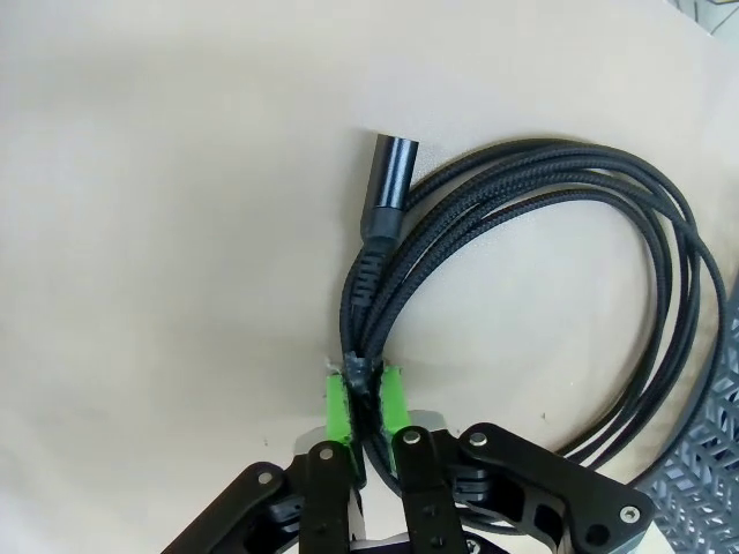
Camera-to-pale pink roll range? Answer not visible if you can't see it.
not visible
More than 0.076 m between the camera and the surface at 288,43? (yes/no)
Yes.
